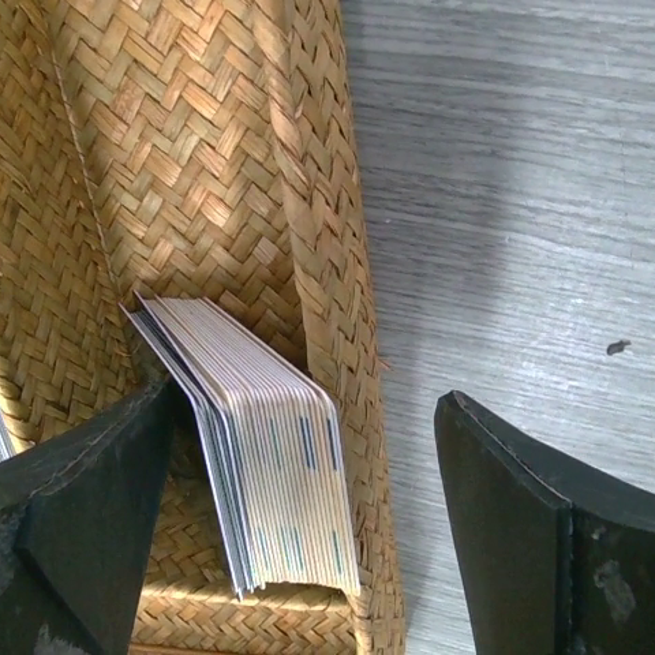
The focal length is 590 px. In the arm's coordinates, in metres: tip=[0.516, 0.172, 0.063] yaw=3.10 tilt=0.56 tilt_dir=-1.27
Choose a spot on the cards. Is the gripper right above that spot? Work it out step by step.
Cards: at (273, 466)
Where the gripper would land: (303, 396)
Error right in the picture ≈ -0.002 m
Error up in the picture ≈ -0.008 m
Picture right, in the arm's axes = (cos(yaw), sin(yaw)) = (cos(3.10), sin(3.10)) = (-0.999, 0.042)
Picture up, in the arm's axes = (-sin(yaw), cos(yaw)) = (-0.042, -0.999)
Move = error right × picture right + error up × picture up = -0.002 × (-0.999, 0.042) + (-0.008) × (-0.042, -0.999) = (0.002, 0.008) m
New position = tip + move = (0.516, 0.172) + (0.002, 0.008) = (0.518, 0.180) m
Length of the move = √(0.002² + 0.008²) = 0.008 m
Lined up (within 0.02 m)? 0.008 < 0.02, so yes
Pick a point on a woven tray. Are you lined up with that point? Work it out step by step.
Woven tray: at (186, 137)
Where the gripper would land: (303, 396)
Error right in the picture ≈ -0.043 m
Error up in the picture ≈ 0.060 m
Picture right, in the arm's axes = (cos(yaw), sin(yaw)) = (cos(3.10), sin(3.10)) = (-0.999, 0.042)
Picture up, in the arm's axes = (-sin(yaw), cos(yaw)) = (-0.042, -0.999)
Move = error right × picture right + error up × picture up = -0.043 × (-0.999, 0.042) + 0.060 × (-0.042, -0.999) = (0.040, -0.062) m
New position = tip + move = (0.516, 0.172) + (0.040, -0.062) = (0.556, 0.110) m
Length of the move = √(0.040² + (-0.062)²) = 0.074 m
Lined up (within 0.02 m)? 0.074 ≥ 0.02, so no
